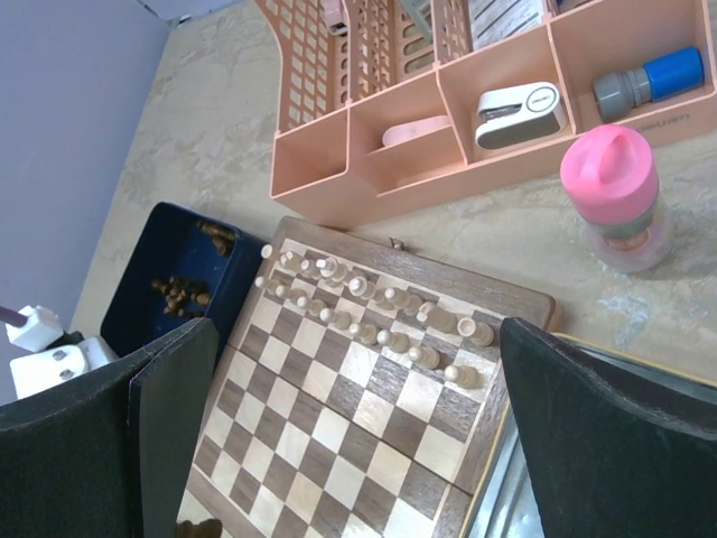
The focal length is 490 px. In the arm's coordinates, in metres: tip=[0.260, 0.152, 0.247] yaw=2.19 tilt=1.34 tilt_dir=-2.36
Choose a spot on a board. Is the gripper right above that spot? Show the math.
Board: at (347, 442)
Spot straight below the gripper: (560, 406)
Gap right in the image: about -0.158 m
Gap up in the image: about -0.018 m
Image right, in the arm's axes = (cos(yaw), sin(yaw)) = (cos(2.19), sin(2.19)) = (-0.580, 0.814)
Image up, in the arm's axes = (-sin(yaw), cos(yaw)) = (-0.814, -0.580)
Move = gap right * image right + gap up * image up = -0.158 * (-0.580, 0.814) + (-0.018) * (-0.814, -0.580) = (0.106, -0.118) m
Target = tip + move = (0.260, 0.152) + (0.106, -0.118) = (0.366, 0.034) m
Length of the move = sqrt(0.106^2 + (-0.118)^2) = 0.159 m
Lined up (within 0.02 m)? 0.159 >= 0.02, so no
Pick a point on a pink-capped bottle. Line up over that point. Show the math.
Pink-capped bottle: at (608, 167)
Spot straight below the gripper: (560, 406)
Gap right in the image: about 0.069 m
Gap up in the image: about 0.091 m
Image right, in the arm's axes = (cos(yaw), sin(yaw)) = (cos(2.19), sin(2.19)) = (-0.580, 0.814)
Image up, in the arm's axes = (-sin(yaw), cos(yaw)) = (-0.814, -0.580)
Move = gap right * image right + gap up * image up = 0.069 * (-0.580, 0.814) + 0.091 * (-0.814, -0.580) = (-0.114, 0.003) m
Target = tip + move = (0.260, 0.152) + (-0.114, 0.003) = (0.146, 0.155) m
Length of the move = sqrt((-0.114)^2 + 0.003^2) = 0.114 m
Lined up before moving (within 0.02 m)? 0.114 >= 0.02, so no
